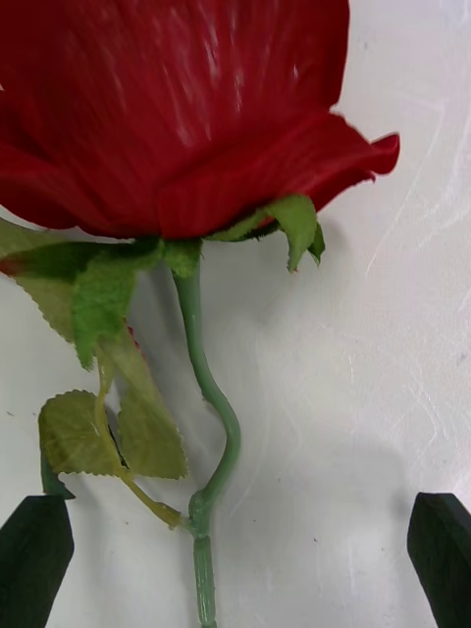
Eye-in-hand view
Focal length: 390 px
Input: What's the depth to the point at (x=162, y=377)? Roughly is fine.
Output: 12 cm
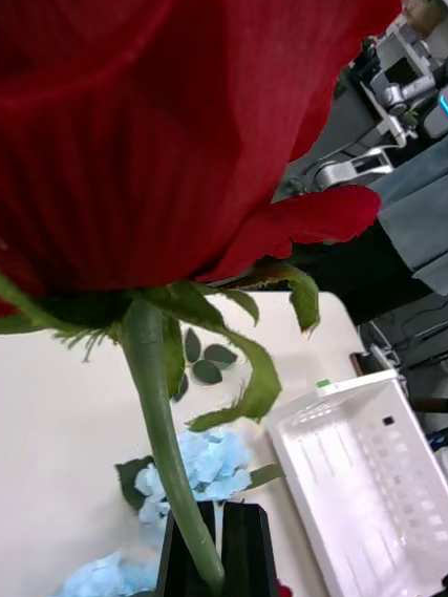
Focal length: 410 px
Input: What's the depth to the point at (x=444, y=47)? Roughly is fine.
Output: 506 cm
